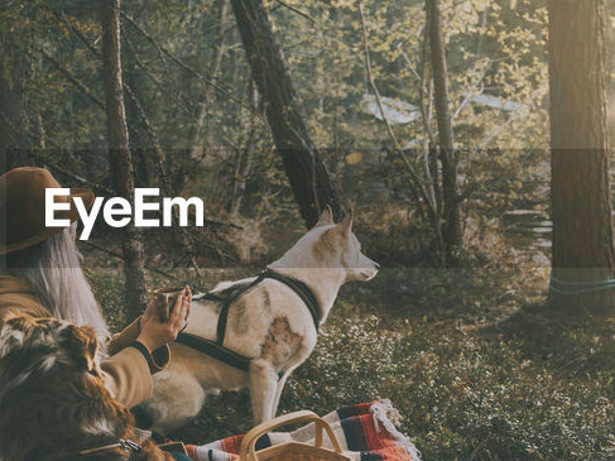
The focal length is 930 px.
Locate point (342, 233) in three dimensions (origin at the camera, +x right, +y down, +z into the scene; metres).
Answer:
(0.22, 0.01, 6.10)

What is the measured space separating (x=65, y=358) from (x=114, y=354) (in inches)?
37.2

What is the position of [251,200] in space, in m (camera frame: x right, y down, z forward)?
(-0.86, -0.46, 14.01)

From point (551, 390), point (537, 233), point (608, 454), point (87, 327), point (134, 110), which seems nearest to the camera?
point (87, 327)

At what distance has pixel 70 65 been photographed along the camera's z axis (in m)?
7.69

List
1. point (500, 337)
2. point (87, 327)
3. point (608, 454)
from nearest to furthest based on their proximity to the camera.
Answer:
point (87, 327), point (608, 454), point (500, 337)

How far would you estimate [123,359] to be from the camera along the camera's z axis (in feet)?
12.4

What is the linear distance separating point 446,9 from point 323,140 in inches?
137

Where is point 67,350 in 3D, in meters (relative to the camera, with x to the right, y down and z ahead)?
(-0.85, 0.42, 3.24)

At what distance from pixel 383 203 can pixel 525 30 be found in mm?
3744

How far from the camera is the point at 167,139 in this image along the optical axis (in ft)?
40.8

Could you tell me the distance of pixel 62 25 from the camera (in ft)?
20.5

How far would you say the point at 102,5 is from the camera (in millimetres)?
5640

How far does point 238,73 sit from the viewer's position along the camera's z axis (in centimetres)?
2699

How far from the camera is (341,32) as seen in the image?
1611 cm

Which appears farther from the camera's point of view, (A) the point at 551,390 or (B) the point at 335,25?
(B) the point at 335,25

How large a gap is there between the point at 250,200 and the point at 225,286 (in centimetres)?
838

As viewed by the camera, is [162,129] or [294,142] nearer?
[294,142]

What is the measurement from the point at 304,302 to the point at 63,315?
83.7 inches

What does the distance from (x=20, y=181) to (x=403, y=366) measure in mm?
3870

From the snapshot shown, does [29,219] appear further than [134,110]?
No

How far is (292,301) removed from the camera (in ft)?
18.7

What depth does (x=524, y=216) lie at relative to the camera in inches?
714
